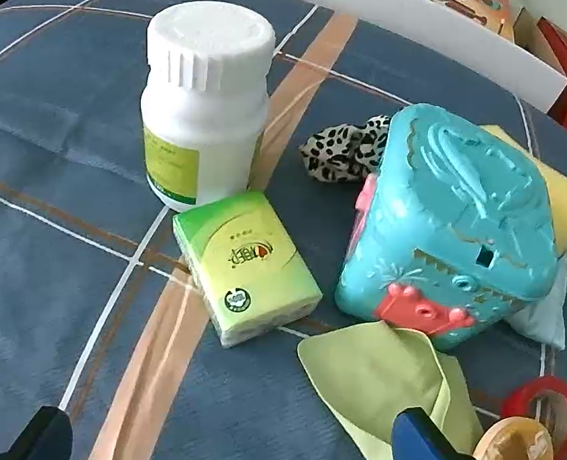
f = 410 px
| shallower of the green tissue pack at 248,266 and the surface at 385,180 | surface at 385,180 |
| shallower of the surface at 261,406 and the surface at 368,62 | surface at 261,406 |
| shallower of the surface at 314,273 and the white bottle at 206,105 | white bottle at 206,105 |
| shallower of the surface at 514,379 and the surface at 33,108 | surface at 514,379 |
